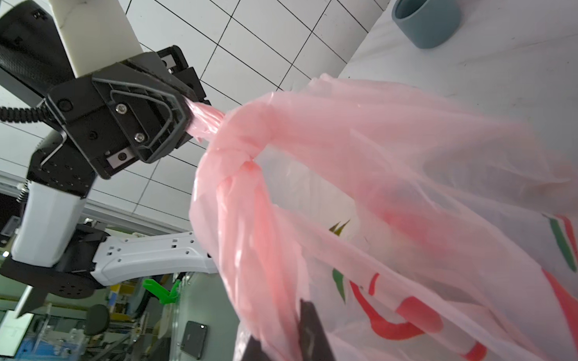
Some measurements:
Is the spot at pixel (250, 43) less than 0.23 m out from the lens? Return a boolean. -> False
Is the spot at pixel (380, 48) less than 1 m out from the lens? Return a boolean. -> True
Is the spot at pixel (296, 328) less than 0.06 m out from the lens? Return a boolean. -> False
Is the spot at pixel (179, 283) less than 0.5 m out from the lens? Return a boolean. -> False
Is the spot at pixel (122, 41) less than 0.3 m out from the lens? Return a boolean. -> True
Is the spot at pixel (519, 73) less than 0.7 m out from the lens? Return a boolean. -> True
